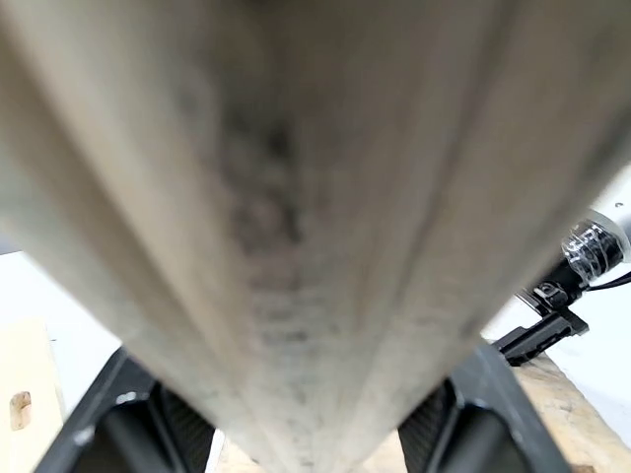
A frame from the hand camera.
[INFO] range delta the surface at (604, 434) minus the surface at (480, 55) (meters): 0.174
[INFO] the surface at (417, 190) distance to camera (meters): 0.037
[INFO] the surface at (126, 382) depth from viewpoint (meters): 0.054
